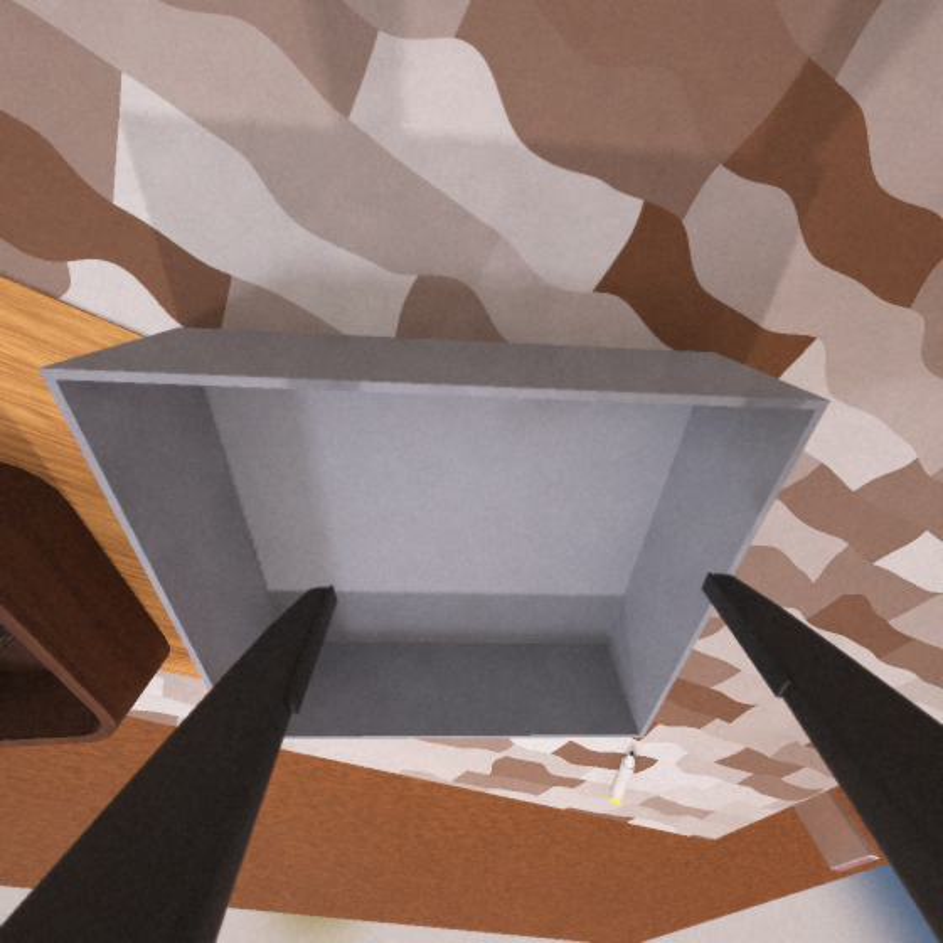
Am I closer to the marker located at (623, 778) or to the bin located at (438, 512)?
The bin

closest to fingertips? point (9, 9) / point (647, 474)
Point (647, 474)

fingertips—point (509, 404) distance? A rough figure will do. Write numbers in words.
Eight centimetres

